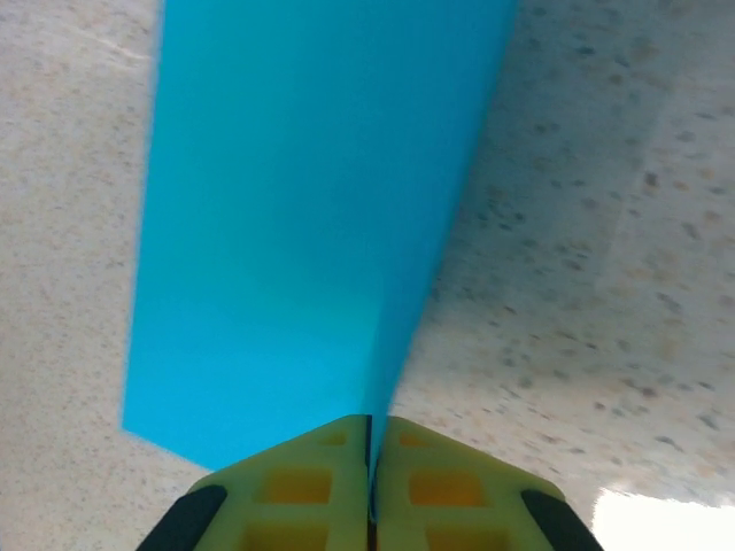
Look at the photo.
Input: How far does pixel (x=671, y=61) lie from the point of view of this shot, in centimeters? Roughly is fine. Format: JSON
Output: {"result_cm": 10}
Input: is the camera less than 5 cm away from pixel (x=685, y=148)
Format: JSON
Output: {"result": false}
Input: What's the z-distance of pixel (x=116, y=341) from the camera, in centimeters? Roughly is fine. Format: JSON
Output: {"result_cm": 25}
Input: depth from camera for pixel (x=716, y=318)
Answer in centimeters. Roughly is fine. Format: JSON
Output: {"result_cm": 10}
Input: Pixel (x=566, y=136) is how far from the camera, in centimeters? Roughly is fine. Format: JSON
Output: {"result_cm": 11}
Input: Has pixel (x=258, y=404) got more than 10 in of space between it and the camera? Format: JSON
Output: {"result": false}
